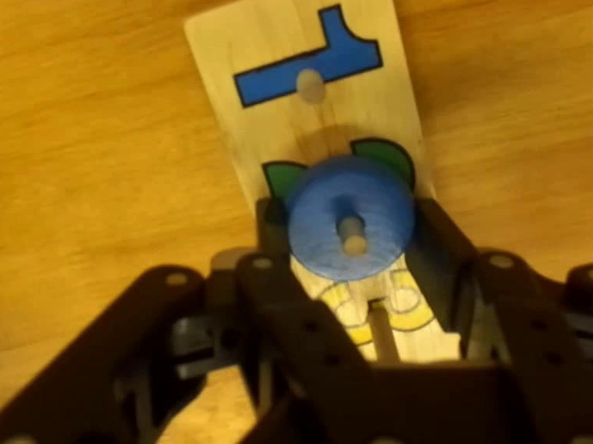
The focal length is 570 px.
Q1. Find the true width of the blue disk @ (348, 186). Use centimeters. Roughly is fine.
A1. 3 cm

